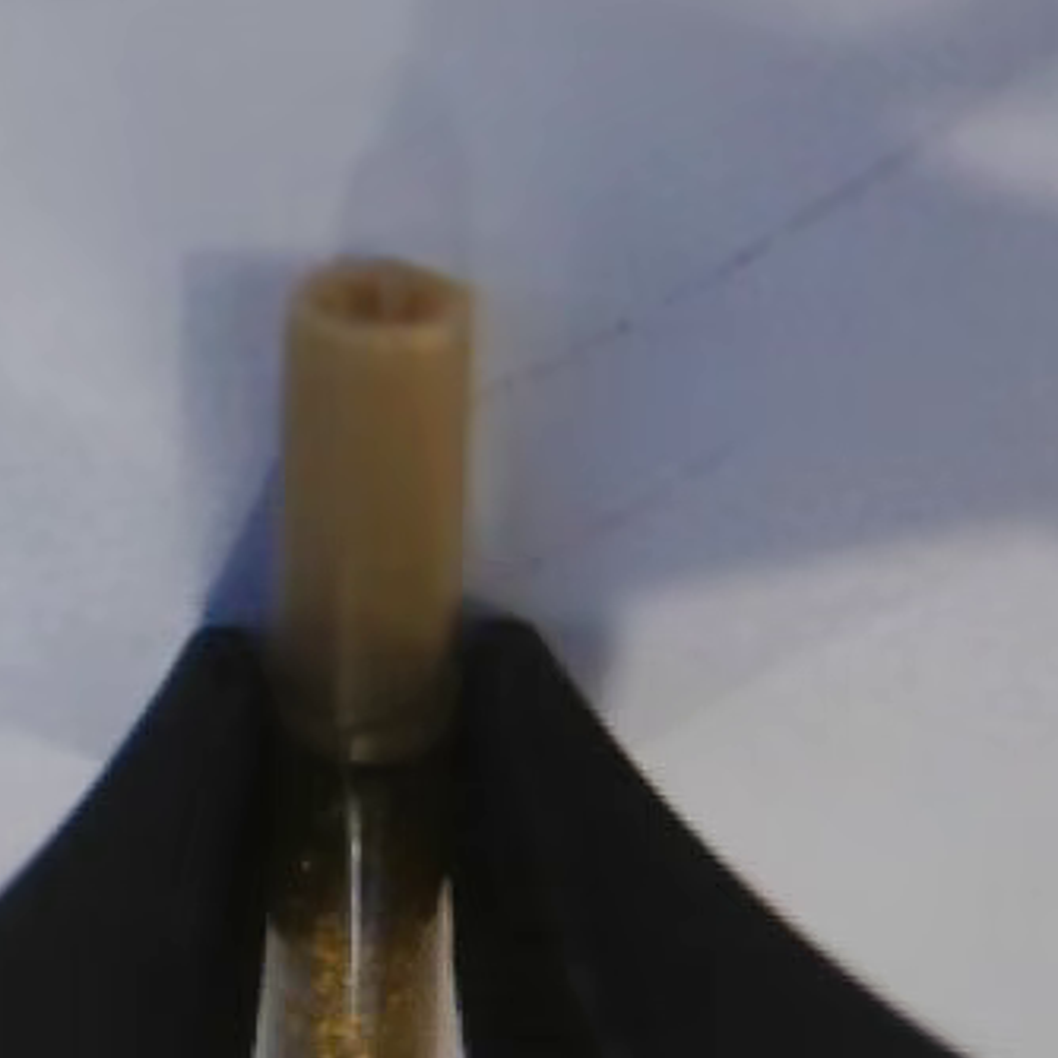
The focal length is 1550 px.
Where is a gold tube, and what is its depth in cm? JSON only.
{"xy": [378, 340], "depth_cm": 9.7}
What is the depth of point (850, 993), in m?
0.072
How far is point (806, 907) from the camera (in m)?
0.129
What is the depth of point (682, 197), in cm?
10.2
